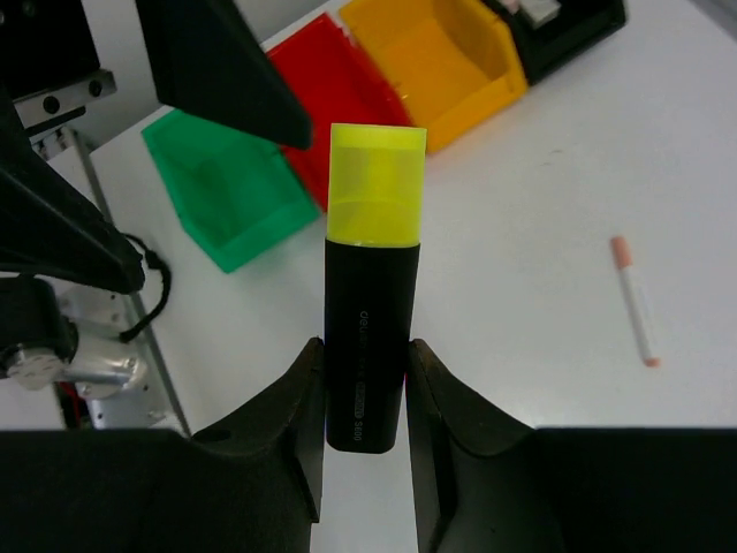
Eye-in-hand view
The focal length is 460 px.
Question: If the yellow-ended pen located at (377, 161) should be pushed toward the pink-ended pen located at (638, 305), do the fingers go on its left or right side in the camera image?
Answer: left

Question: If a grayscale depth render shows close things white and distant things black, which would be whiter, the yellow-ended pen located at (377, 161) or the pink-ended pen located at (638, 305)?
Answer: the yellow-ended pen

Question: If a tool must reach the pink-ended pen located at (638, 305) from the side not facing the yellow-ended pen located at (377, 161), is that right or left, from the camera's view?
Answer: right

